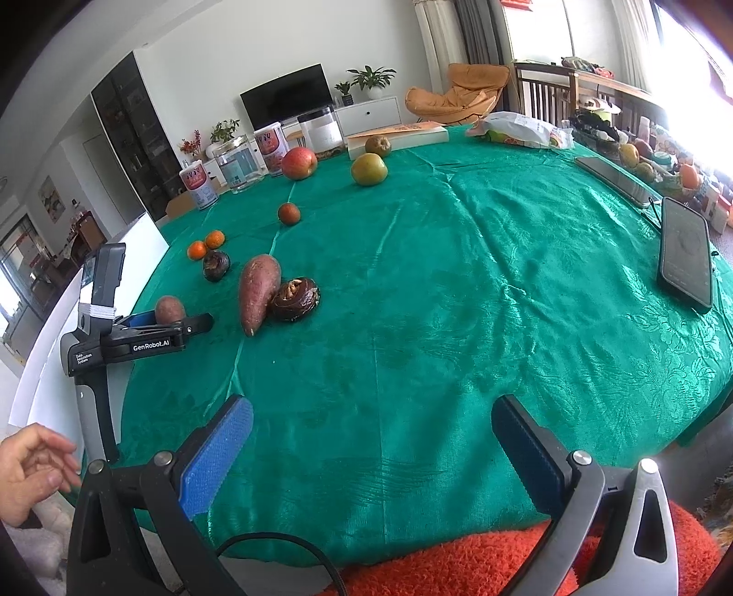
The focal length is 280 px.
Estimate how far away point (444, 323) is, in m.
0.201
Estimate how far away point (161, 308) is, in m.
0.255
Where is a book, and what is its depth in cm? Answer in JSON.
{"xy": [399, 135], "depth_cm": 47.9}
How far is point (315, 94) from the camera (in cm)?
216.1
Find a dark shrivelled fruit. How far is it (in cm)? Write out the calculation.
Location: (296, 299)
Edge pixels: (269, 311), (318, 289)
Size in the image = sqrt((318 - 269)**2 + (311 - 289)**2) = 54 px
Actual size ~ 4.7 cm
Depth = focal length * actual size / size in the image = 280 * 4.7 / 54 = 24.4 cm
